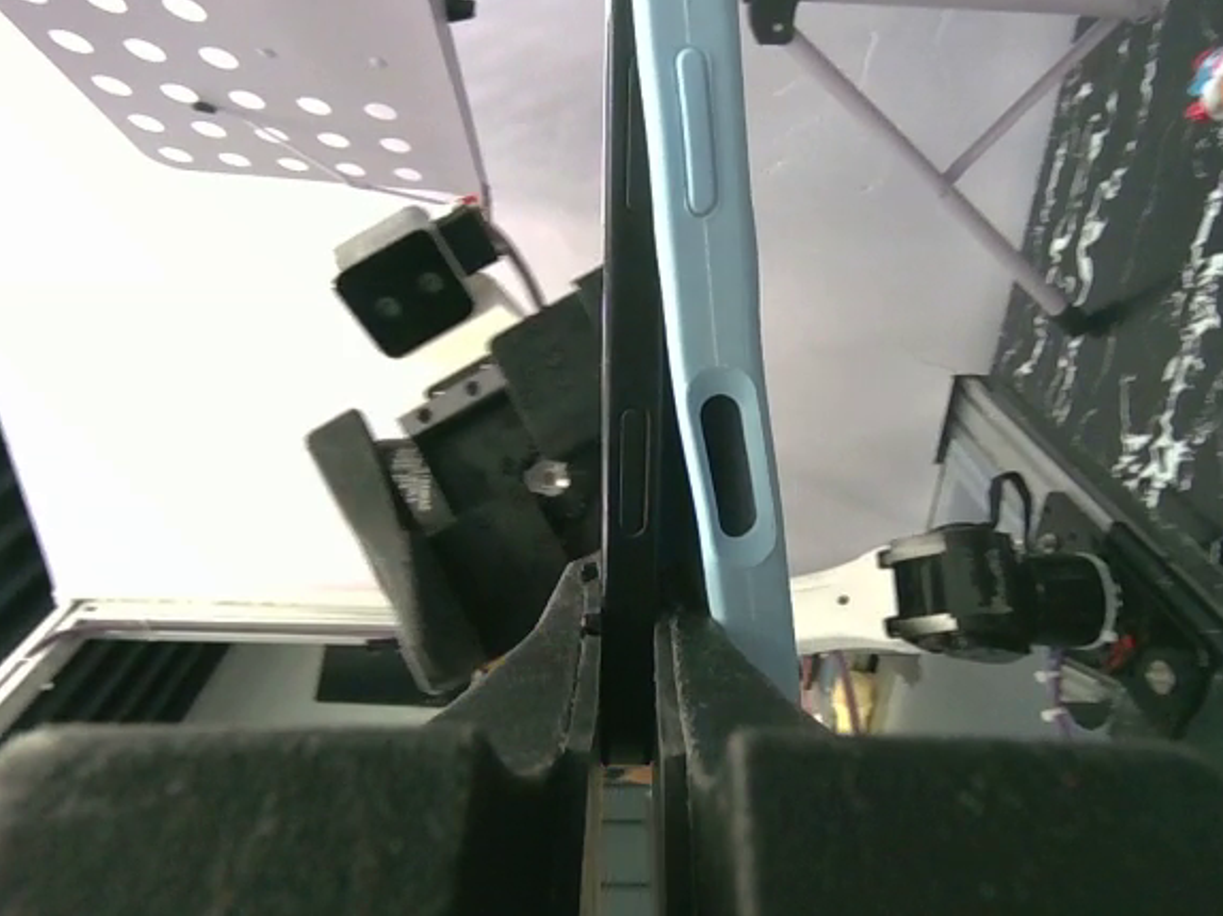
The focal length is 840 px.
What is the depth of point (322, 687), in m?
1.03
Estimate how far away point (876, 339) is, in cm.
79.3
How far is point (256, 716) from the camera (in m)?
3.49
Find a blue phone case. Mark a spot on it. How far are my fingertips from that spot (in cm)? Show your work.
Where the fingertips would meet: pixel (634, 579), depth ≈ 14.9 cm
Blue phone case: pixel (687, 3), depth ≈ 9.4 cm
Forward = object depth − fingertip depth = 9.4 − 14.9 = -5.5 cm
Right of the fingertips ≈ 0.7 cm
Down from the fingertips ≈ -7.3 cm
Straight-line distance = √(forward² + right² + down²) = √((-5.5)² + 0.7² + (-7.3)²) = 9.2 cm
